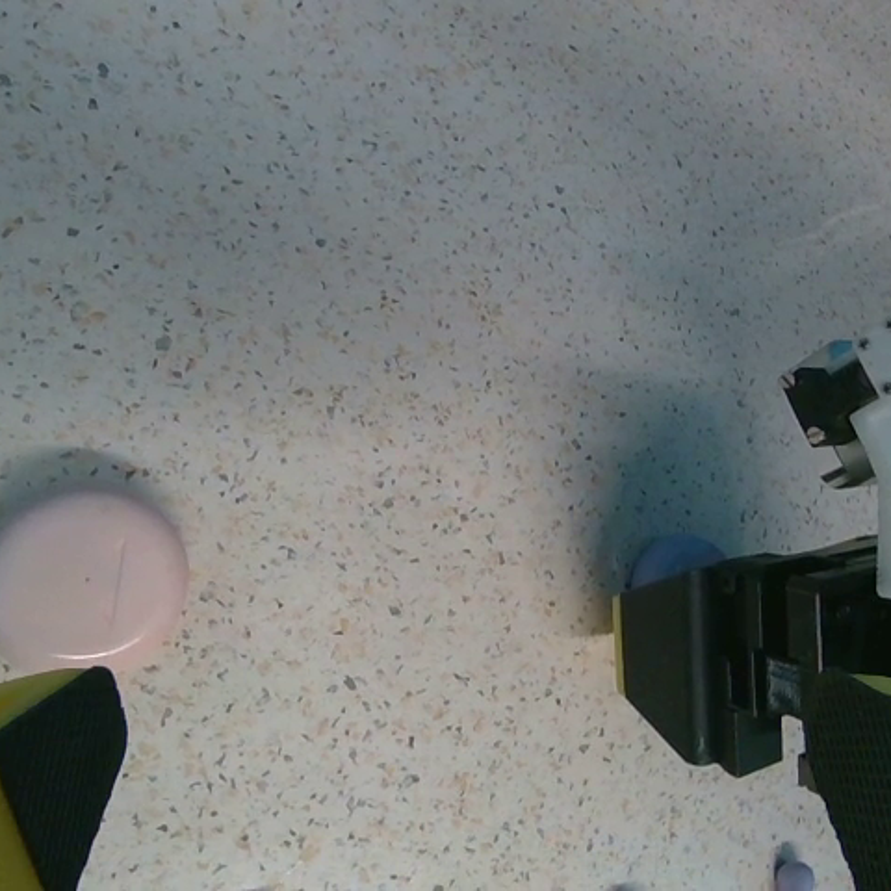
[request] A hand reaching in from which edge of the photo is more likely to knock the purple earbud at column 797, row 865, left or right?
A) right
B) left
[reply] A)
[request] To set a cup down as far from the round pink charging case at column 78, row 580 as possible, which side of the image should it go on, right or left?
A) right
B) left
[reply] A)
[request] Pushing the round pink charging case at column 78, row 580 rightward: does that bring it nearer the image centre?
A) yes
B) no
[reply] A)
